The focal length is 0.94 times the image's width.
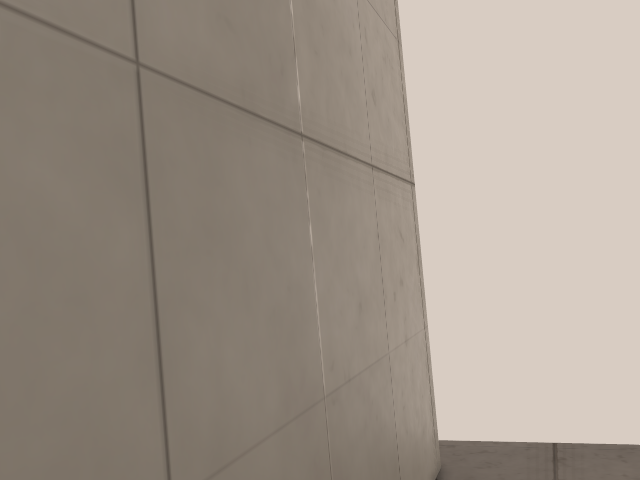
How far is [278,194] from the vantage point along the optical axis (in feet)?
2.72

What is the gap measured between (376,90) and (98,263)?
1.04m

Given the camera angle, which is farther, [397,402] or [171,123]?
[397,402]

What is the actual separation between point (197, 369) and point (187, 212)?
158 mm

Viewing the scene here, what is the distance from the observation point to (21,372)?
40.7 centimetres

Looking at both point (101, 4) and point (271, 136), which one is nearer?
point (101, 4)

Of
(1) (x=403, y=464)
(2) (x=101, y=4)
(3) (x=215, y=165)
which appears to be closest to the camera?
(2) (x=101, y=4)

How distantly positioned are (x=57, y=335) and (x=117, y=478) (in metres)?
0.13

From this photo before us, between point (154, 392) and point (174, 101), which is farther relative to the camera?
point (174, 101)

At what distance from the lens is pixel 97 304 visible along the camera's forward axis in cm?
48.1

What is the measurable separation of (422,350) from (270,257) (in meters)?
0.93

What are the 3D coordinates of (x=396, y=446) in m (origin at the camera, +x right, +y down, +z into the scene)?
(0.161, 0.436, 1.278)

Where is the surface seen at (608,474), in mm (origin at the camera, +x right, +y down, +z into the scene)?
(737, 599, 1548)

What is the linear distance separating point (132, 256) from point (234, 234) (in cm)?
18.8

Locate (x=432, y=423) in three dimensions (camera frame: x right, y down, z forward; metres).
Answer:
(0.306, 0.498, 1.645)

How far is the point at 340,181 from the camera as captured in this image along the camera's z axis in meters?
1.09

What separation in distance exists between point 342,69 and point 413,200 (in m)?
0.60

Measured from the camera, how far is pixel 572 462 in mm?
1653

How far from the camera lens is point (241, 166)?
2.410ft

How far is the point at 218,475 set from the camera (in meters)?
0.62

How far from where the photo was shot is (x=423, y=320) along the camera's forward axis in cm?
166.1

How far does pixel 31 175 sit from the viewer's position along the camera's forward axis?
16.95 inches

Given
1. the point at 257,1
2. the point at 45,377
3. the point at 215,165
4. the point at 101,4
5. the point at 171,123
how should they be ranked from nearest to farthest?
the point at 45,377
the point at 101,4
the point at 171,123
the point at 215,165
the point at 257,1
